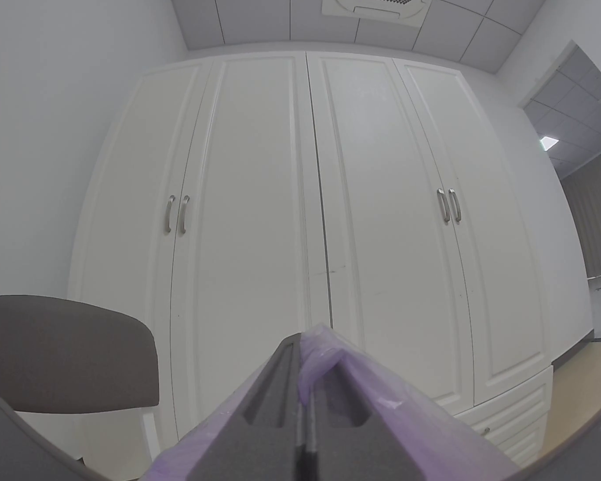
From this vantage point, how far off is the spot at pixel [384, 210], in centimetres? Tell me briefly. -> The spot at pixel [384, 210] sits 60.8 centimetres from the camera.
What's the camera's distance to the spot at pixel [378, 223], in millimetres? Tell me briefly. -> Measured from the camera, the spot at pixel [378, 223] is 597 millimetres away.
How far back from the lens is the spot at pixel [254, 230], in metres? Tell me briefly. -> The range from the camera to the spot at pixel [254, 230] is 0.582 metres.
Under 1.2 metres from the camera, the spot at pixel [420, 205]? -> Yes.
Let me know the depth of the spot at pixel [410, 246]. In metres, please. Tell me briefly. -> Measured from the camera, the spot at pixel [410, 246] is 0.584 metres away.
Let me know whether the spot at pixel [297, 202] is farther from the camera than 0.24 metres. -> Yes.
